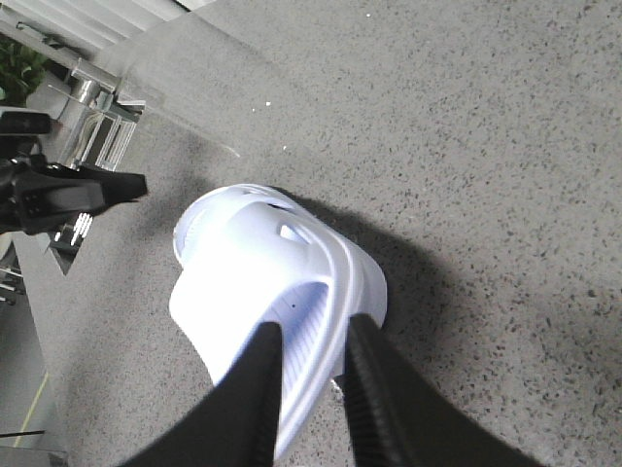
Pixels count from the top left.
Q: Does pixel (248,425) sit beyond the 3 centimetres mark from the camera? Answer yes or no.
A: Yes
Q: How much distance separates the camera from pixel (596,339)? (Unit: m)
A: 0.198
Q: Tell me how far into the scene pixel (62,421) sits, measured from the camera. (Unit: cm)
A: 59.5
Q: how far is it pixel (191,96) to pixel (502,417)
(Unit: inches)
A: 23.7
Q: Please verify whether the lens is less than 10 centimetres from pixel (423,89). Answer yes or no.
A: No
